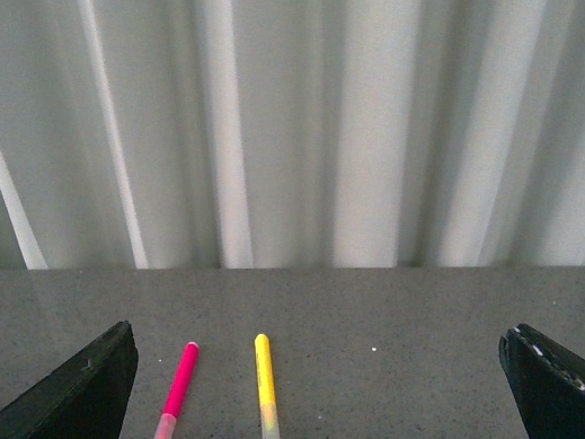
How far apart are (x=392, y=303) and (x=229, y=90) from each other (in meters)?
0.331

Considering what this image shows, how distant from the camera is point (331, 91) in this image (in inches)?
21.96

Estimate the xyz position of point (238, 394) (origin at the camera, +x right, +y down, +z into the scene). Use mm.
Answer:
(-54, 175, 441)

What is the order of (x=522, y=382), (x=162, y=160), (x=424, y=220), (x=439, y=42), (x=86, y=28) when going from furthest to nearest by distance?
(x=424, y=220), (x=162, y=160), (x=439, y=42), (x=86, y=28), (x=522, y=382)

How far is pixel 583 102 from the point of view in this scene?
0.577 metres

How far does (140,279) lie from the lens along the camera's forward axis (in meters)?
0.626

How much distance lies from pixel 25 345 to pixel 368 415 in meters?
0.394

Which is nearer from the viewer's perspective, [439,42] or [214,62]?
[214,62]

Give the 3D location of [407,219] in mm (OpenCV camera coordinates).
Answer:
(165, 0, 654)

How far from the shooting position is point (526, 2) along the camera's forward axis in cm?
48.2

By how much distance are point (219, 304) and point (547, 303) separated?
0.420 meters

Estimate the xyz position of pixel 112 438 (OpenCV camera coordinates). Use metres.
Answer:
(-0.036, 0.044, 0.087)

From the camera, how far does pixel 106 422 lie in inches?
3.29

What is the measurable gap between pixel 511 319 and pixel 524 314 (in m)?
0.025

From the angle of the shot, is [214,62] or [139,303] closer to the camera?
[214,62]

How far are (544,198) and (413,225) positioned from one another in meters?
0.189

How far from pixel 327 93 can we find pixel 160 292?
33.9 centimetres

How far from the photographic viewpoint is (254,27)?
1.630 ft

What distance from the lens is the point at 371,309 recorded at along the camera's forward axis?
22.17 inches

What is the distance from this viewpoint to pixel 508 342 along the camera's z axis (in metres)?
0.098

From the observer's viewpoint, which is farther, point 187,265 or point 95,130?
point 187,265

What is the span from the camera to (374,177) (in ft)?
1.902

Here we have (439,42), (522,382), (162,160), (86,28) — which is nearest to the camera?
(522,382)
